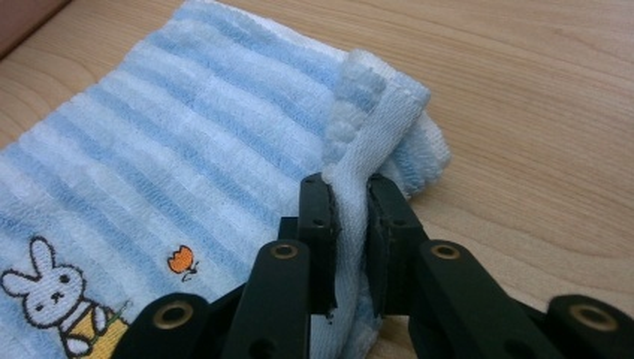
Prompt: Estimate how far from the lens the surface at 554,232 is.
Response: approx. 103 mm

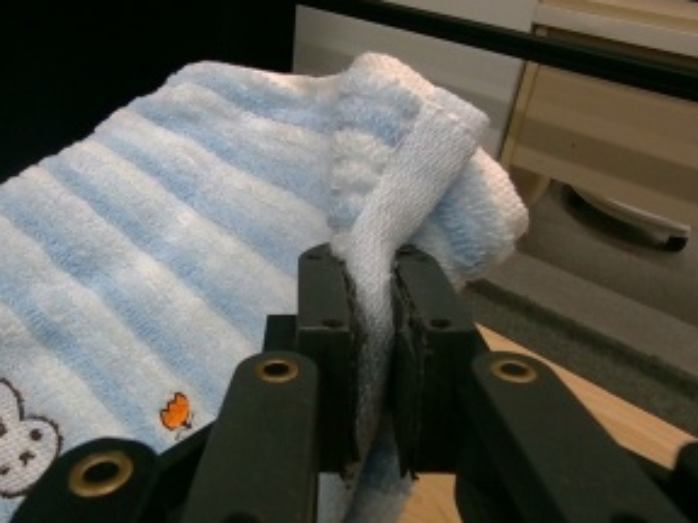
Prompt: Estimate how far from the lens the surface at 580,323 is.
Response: approx. 1405 mm

